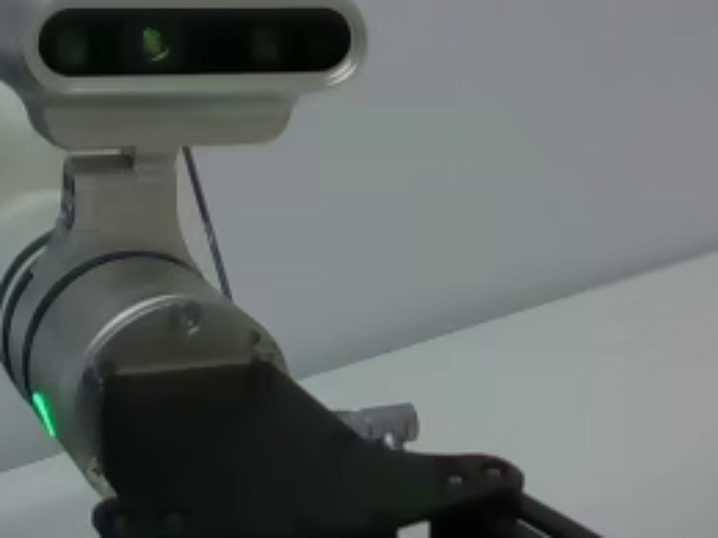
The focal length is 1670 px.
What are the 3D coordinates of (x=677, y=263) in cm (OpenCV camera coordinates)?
(17.6, -0.3, 94.3)

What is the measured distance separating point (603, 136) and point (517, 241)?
0.073m

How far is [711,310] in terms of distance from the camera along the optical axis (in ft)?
2.742

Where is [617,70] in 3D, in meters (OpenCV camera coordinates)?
(0.138, -0.107, 0.918)

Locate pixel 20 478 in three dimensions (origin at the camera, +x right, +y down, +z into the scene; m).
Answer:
(-0.173, 0.107, 0.842)

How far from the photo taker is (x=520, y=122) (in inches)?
35.89

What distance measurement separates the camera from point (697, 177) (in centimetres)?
94.0

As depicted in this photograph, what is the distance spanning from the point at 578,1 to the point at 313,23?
51.9 centimetres

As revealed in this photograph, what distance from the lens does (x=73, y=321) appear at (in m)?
0.434

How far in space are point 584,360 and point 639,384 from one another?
59mm

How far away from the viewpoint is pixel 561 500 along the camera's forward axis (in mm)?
643

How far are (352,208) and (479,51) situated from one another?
10.7cm

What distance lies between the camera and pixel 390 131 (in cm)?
89.6

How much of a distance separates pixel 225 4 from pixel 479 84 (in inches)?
20.16

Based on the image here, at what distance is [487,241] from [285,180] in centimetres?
11.8

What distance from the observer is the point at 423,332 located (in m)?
0.921

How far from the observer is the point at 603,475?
25.78 inches

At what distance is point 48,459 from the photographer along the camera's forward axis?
2.838 ft
